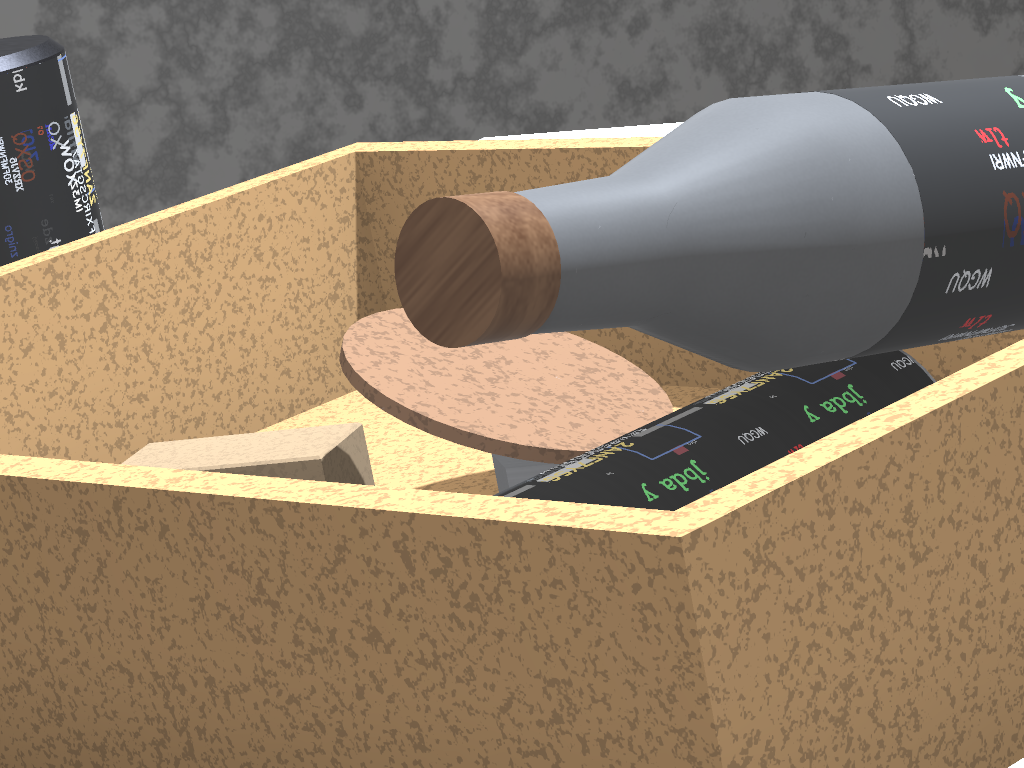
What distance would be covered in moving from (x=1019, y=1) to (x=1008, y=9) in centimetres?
2.0

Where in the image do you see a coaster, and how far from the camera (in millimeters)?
[501, 389], 887 millimeters

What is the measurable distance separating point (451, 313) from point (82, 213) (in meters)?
0.443

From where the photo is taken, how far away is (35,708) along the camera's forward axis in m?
0.756

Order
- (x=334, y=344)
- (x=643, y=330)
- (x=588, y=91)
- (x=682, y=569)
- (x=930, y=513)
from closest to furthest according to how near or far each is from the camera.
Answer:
(x=682, y=569), (x=930, y=513), (x=643, y=330), (x=334, y=344), (x=588, y=91)

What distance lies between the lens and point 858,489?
633 millimetres

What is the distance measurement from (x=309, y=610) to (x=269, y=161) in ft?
10.242

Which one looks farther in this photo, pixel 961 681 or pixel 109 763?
pixel 109 763

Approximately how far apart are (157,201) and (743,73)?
0.791 meters

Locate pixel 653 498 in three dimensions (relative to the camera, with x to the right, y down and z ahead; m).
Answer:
(0.030, 0.024, 0.721)

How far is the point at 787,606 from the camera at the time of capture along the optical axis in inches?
24.42

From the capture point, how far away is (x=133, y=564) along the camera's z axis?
71.4 cm

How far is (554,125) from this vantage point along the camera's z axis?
397.1 centimetres

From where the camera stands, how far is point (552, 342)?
3.039ft

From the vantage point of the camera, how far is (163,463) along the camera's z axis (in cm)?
93.1

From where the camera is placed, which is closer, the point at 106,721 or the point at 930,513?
the point at 930,513

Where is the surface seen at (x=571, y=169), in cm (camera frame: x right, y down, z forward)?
(1.7, -6.3, 100.2)

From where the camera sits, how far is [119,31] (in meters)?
3.665
